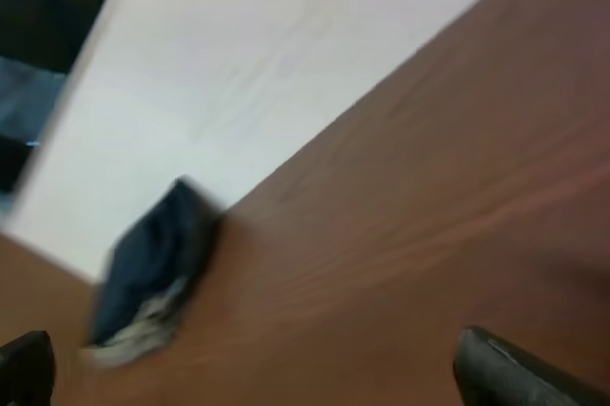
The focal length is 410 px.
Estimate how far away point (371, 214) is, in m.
0.399
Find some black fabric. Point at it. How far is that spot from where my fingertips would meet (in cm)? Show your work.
Where the fingertips would meet: at (250, 361), depth ≈ 9.5 cm
Black fabric: at (161, 253), depth ≈ 71.1 cm
Forward = object depth - fingertip depth = 71.1 - 9.5 = 61.6 cm
Right of the fingertips ≈ -15.6 cm
Down from the fingertips ≈ 3.7 cm
Straight-line distance = √(forward² + right² + down²) = √(61.6² + (-15.6)² + 3.7²) = 63.7 cm
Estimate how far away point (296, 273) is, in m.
0.451
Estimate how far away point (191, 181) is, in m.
0.768
